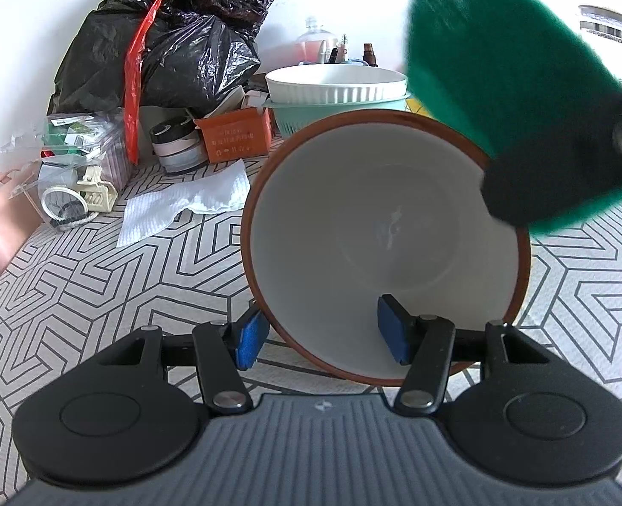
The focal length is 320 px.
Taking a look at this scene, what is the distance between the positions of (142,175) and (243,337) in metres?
0.396

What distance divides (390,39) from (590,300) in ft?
1.714

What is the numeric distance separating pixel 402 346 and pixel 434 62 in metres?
0.088

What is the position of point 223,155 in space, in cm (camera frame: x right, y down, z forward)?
(-11.3, -12.3, 38.3)

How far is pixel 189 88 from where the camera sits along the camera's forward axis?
0.316 m

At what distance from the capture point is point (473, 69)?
0.210 ft

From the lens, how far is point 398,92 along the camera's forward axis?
245 mm

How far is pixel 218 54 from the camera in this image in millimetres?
318

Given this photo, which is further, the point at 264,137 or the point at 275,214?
the point at 264,137

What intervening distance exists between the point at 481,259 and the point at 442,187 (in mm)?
29

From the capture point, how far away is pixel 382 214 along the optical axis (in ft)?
0.394

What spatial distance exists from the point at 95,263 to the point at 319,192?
24.2cm

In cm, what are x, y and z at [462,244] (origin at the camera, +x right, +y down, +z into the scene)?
(5.6, -0.3, 10.8)

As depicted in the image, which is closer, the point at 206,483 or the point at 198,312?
the point at 206,483

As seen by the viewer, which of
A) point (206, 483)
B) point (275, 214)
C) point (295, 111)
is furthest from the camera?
point (295, 111)

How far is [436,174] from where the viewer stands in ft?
0.334

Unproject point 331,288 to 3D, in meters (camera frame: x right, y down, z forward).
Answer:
(0.009, 0.015, 0.133)

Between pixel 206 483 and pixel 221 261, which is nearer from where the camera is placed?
pixel 206 483

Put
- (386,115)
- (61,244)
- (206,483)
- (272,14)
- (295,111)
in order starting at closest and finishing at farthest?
1. (206,483)
2. (386,115)
3. (295,111)
4. (61,244)
5. (272,14)

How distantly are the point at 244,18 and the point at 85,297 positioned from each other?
0.379 metres

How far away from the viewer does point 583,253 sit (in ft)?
0.564

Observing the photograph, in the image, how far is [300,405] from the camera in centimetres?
5.9

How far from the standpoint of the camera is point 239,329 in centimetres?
10.6
